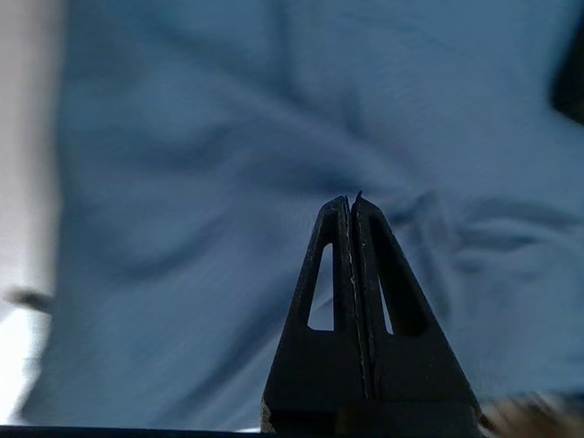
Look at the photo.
[request] Compute the norm of the vector from the spot at pixel (193, 221) to the spot at pixel (99, 340). Measure in cm. Roughly is fine.
[reply] 11 cm.
[request] Guess how far the spot at pixel (99, 340) is from the lens. Measure in cm. Roughly is fine.
[reply] 29 cm.
[request] Let me know the depth of the spot at pixel (193, 221). Measure in cm. Roughly is fine.
[reply] 29 cm.
[request] The spot at pixel (70, 219) is how far from the camera? Measure in cm. Roughly is fine.
[reply] 28 cm.
[request] Which object has the greater depth, the spot at pixel (127, 139) or the spot at pixel (277, 253)?
[reply] The spot at pixel (277, 253).
[request] Does the spot at pixel (247, 164) sit beyond the 63 cm mark from the camera? Return a boolean.
[reply] False
[request] what depth is the spot at pixel (78, 27) at
Measure in cm. Roughly is fine.
[reply] 25 cm.
